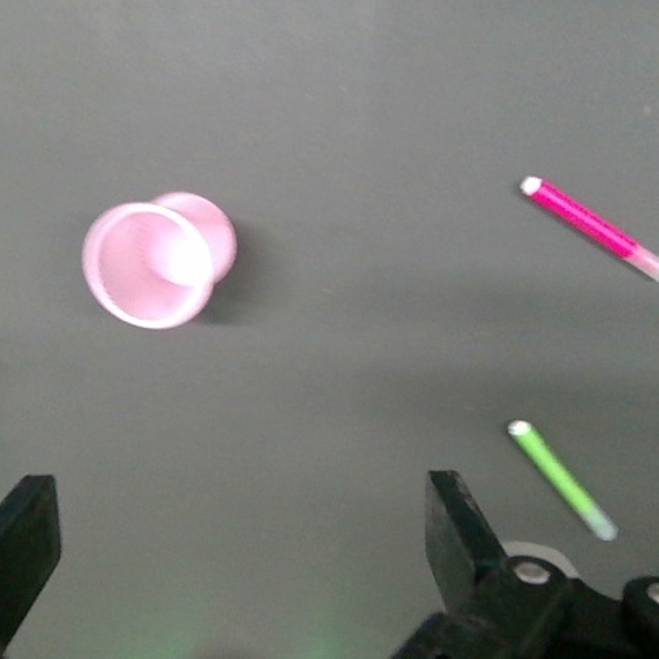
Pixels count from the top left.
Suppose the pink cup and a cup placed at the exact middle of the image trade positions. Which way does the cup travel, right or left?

left

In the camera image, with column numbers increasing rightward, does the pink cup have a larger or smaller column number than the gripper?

smaller

